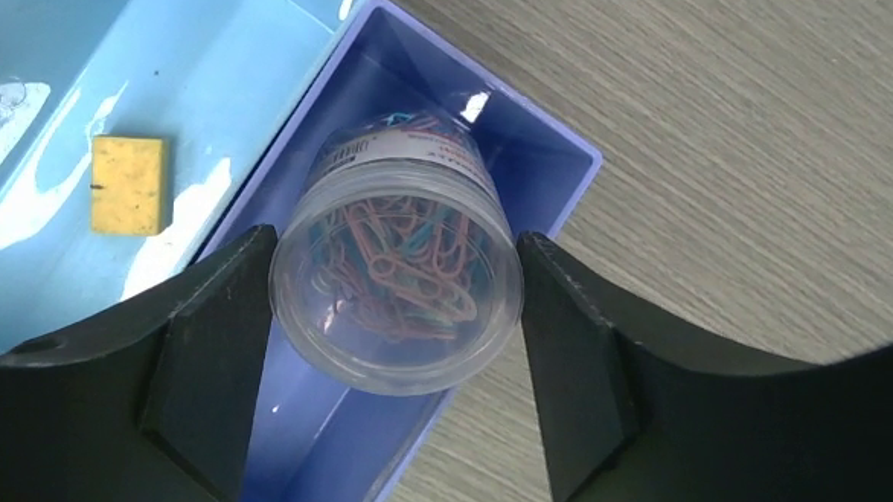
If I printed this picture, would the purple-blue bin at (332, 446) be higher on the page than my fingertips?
no

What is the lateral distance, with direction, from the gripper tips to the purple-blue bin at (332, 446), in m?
0.023 m to the left

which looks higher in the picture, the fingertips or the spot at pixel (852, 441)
the fingertips

